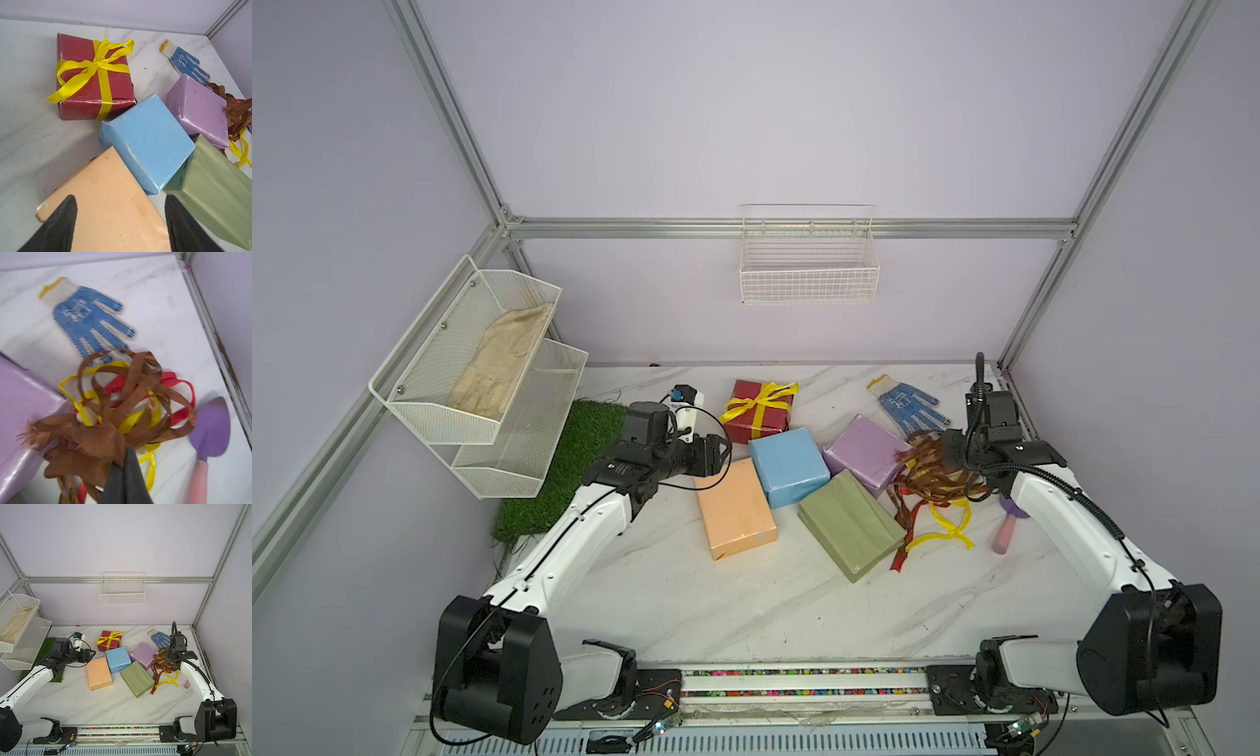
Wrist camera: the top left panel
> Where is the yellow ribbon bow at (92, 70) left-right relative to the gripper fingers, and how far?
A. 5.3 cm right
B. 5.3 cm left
B. 5.3 cm left
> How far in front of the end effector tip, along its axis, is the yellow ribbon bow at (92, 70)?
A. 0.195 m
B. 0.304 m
A. 0.195 m
